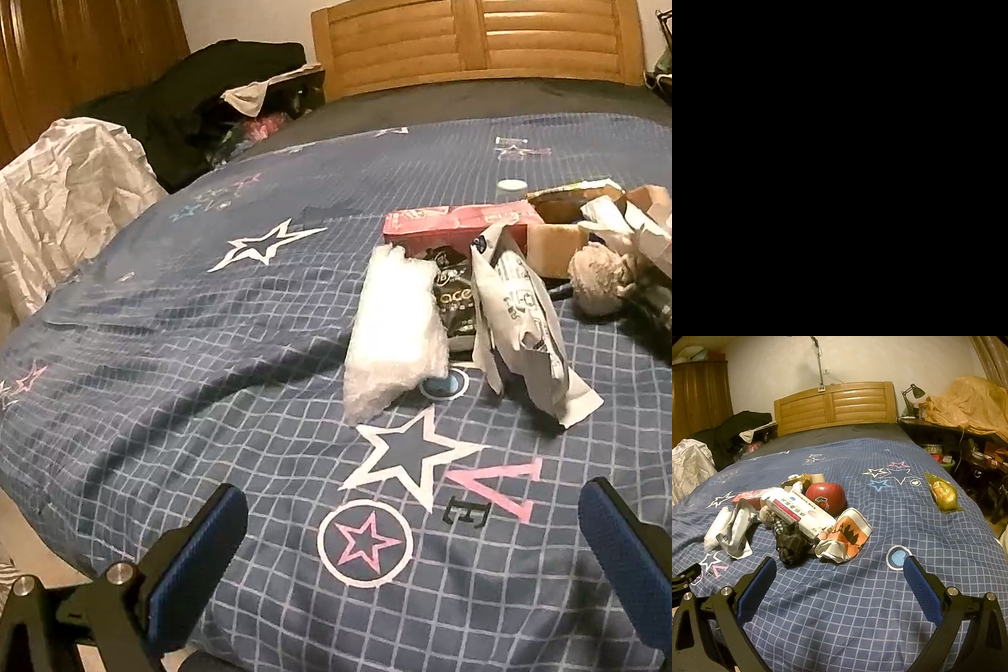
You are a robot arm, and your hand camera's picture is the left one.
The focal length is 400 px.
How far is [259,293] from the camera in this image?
364 millimetres

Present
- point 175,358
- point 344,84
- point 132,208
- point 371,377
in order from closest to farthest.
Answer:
point 371,377 → point 175,358 → point 132,208 → point 344,84

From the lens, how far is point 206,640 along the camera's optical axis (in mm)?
147

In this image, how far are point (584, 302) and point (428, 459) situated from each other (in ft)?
0.478

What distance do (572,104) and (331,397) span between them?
122.3 cm

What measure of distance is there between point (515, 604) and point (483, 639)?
0.062ft

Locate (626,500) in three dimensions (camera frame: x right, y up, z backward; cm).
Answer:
(12.0, -6.8, -12.5)

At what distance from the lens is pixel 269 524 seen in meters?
0.178

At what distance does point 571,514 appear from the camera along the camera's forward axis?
0.133 meters

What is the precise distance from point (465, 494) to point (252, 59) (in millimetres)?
2095

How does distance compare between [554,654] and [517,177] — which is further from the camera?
[517,177]

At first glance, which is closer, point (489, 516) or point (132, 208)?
point (489, 516)

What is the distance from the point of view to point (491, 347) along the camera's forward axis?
0.656 feet

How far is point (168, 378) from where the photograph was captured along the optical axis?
304 millimetres

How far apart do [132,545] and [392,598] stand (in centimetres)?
15.5

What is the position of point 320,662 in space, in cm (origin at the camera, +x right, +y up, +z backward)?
(-1.4, -13.4, -12.6)

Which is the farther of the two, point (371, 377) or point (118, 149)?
point (118, 149)

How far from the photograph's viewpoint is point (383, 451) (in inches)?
7.53

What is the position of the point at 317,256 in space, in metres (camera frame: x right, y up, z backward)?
(-0.019, 0.078, -0.392)

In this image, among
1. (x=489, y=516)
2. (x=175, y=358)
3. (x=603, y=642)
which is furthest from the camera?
(x=175, y=358)

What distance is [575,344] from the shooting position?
21.5cm

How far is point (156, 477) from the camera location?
21.6 cm

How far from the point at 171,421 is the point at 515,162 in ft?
1.833
